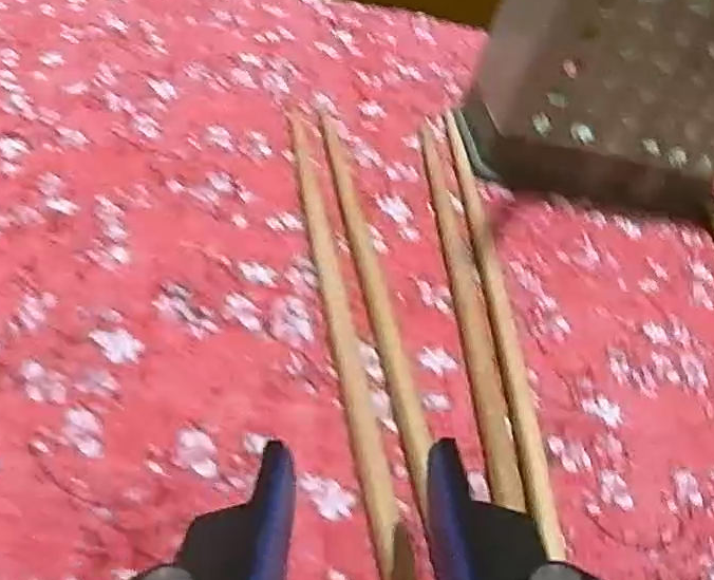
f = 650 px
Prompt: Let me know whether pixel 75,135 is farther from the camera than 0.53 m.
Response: nope

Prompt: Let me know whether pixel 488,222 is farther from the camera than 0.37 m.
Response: nope

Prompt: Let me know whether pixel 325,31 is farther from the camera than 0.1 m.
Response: yep

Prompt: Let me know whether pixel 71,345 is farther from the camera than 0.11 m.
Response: yep

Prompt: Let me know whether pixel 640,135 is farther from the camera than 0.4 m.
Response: nope

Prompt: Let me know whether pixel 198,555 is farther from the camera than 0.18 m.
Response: nope

